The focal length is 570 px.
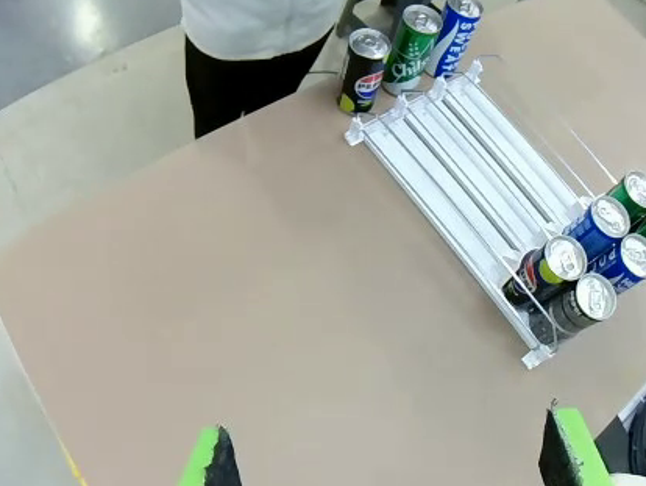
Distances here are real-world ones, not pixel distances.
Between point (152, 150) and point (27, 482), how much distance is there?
1.036m

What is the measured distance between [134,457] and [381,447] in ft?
0.865

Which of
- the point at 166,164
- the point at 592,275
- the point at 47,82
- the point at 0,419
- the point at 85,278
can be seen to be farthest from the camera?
the point at 47,82

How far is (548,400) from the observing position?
0.624 m

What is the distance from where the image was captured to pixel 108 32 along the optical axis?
1910mm

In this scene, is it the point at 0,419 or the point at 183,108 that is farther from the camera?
the point at 183,108

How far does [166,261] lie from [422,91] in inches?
16.79

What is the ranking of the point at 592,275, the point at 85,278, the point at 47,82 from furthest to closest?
the point at 47,82
the point at 85,278
the point at 592,275

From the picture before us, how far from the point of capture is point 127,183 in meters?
0.665

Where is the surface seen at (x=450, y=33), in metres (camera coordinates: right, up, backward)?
(0.170, 0.285, -0.720)

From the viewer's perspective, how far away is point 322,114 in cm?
74.4

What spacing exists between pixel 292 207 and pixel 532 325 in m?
0.323

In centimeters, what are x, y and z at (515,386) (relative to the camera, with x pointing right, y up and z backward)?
(22.7, -16.8, -62.6)

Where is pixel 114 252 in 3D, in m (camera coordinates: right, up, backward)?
(-0.242, -0.009, -0.629)

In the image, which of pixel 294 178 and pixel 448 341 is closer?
pixel 448 341

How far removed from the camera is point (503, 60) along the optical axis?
0.846m

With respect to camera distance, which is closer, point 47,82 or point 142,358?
point 142,358

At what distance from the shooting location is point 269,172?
697 mm

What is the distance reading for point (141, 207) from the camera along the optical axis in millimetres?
657

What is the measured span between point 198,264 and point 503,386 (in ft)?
1.249

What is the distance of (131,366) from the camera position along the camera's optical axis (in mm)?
580

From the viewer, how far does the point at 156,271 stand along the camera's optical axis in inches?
24.68

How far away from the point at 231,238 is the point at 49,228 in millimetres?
226
